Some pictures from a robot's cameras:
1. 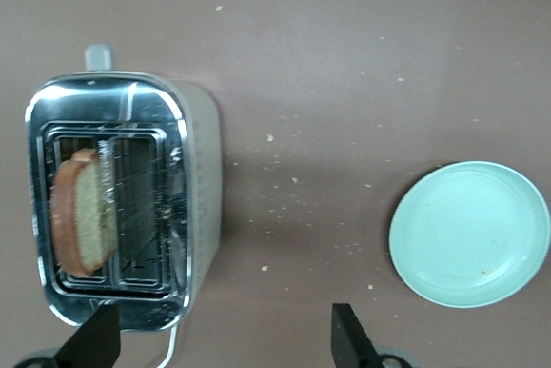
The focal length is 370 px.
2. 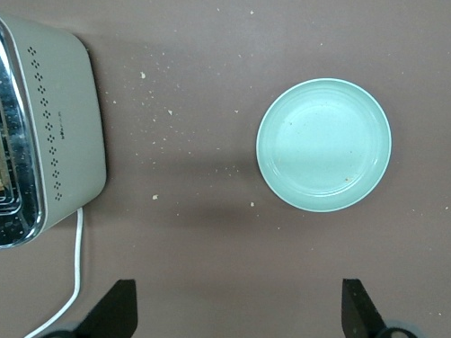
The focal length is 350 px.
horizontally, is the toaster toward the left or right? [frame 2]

Left.

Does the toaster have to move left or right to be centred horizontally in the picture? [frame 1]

Right.

